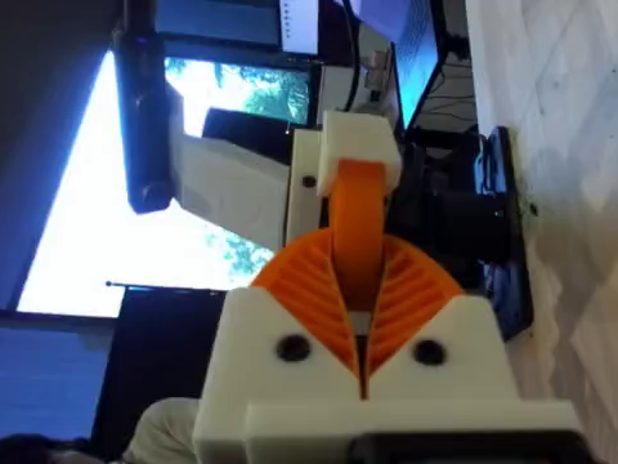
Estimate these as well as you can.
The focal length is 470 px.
Tell me how far into the scene the point at 164,342 sits, measured from the camera.
It's 2.05 metres away.

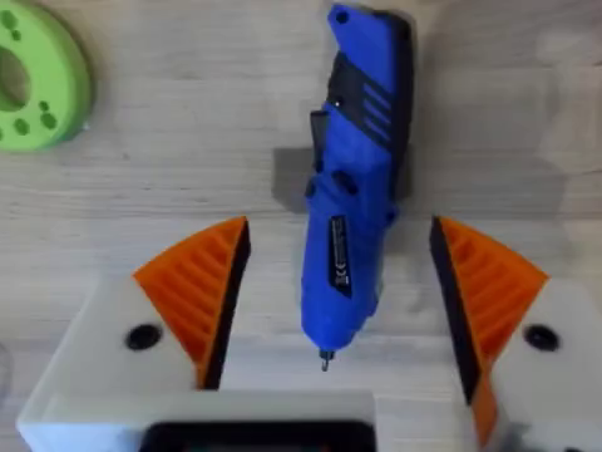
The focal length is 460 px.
Tell me how far into the scene the point at 355,383 sits, measured from the camera.
It's 0.35 metres away.

